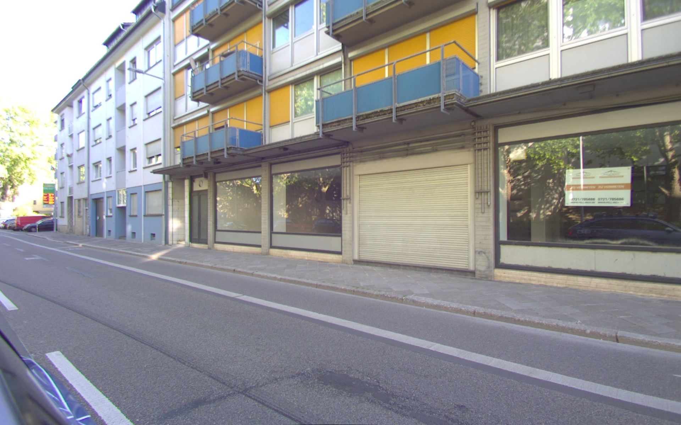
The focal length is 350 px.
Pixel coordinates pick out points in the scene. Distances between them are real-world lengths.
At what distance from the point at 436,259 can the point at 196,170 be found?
475 inches

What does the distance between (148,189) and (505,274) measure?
64.2ft

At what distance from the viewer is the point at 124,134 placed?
23.5 meters

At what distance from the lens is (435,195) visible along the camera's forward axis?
8.80 metres

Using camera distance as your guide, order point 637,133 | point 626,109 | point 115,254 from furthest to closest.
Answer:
point 115,254
point 637,133
point 626,109

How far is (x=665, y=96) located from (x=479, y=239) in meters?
3.97

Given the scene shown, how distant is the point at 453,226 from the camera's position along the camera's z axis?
847cm

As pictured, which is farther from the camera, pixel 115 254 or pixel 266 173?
pixel 115 254

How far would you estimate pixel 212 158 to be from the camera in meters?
13.2

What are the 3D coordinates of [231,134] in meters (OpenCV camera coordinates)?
(-3.59, -2.60, 12.27)

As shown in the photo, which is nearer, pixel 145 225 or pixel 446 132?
pixel 446 132

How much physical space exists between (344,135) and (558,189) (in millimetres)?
9285

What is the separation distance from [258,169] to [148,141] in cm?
1081

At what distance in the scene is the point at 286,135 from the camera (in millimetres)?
12593

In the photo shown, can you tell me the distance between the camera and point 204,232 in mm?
16390

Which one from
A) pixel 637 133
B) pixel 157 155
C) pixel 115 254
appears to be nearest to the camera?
pixel 637 133

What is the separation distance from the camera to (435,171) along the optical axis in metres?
8.81

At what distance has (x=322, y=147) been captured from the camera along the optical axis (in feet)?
36.9

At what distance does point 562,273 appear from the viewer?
22.9ft

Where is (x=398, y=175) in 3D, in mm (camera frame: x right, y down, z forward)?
(1697, -935, 9519)

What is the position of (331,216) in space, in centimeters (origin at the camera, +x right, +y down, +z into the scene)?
(-26, 34, 2160)

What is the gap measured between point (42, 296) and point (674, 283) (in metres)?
11.5
